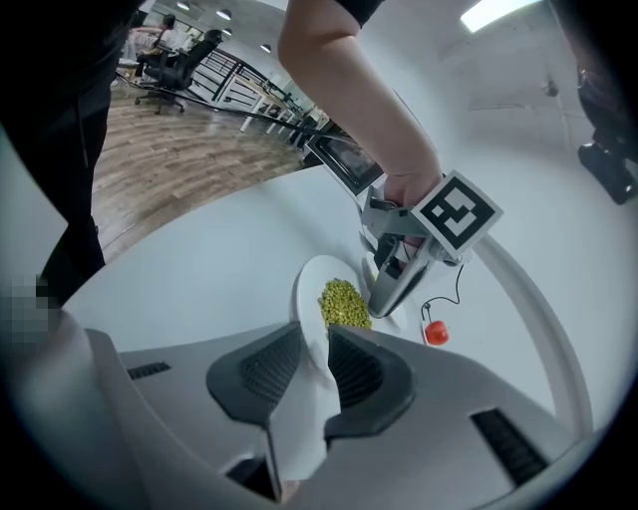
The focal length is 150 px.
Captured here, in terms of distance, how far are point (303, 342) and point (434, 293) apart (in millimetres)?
815

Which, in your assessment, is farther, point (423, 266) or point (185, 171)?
point (185, 171)

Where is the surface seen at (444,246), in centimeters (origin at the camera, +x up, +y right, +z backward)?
(0.5, 11.5, -11.1)

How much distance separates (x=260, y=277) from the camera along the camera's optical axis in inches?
5.07

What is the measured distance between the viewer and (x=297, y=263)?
174 millimetres

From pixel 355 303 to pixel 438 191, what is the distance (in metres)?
0.158

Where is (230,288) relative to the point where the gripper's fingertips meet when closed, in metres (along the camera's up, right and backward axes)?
(0.025, -0.058, 0.002)

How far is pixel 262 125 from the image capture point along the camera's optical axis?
3.139 metres

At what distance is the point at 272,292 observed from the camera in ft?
0.424

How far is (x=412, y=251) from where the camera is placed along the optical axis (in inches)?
5.94

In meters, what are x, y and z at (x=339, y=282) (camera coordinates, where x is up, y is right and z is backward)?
(-0.039, 0.030, -0.188)

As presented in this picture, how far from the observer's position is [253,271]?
12.7cm

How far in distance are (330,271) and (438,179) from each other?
169mm

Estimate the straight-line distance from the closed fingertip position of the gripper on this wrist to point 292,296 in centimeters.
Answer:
4.0

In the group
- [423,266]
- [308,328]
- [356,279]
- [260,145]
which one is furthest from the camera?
[260,145]

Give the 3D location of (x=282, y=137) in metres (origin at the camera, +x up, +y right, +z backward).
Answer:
(3.278, -0.965, -3.669)

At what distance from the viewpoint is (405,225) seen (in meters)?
0.147

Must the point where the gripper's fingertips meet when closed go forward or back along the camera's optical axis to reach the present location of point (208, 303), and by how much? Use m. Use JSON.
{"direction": "back", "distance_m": 0.019}

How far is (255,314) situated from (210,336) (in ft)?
0.121

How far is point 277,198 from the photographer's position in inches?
8.67

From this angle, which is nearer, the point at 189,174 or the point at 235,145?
the point at 189,174

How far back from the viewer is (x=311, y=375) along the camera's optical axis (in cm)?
10.3

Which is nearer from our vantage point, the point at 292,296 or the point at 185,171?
the point at 292,296

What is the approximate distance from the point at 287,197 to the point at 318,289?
6.49 inches

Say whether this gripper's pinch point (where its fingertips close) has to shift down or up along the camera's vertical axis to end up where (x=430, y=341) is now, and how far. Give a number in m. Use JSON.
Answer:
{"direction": "down", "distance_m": 0.230}

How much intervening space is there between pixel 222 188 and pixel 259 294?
4.756ft

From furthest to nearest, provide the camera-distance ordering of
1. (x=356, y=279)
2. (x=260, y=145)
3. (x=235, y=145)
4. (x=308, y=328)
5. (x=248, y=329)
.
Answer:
(x=260, y=145), (x=235, y=145), (x=356, y=279), (x=308, y=328), (x=248, y=329)
